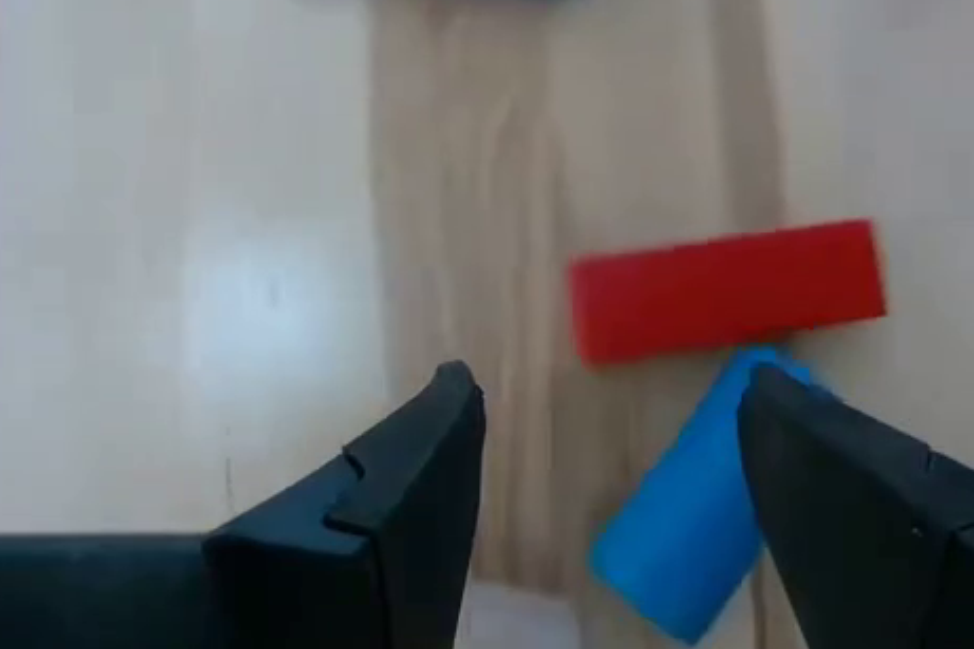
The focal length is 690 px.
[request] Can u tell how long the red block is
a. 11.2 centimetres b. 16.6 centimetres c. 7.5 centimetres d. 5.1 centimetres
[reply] c
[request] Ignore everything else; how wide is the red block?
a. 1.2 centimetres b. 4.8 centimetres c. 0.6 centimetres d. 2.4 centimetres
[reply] d
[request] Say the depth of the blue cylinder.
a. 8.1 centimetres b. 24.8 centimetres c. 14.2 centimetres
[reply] c
